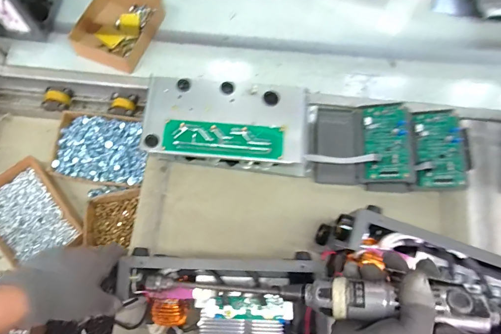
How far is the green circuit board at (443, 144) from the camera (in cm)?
56.7
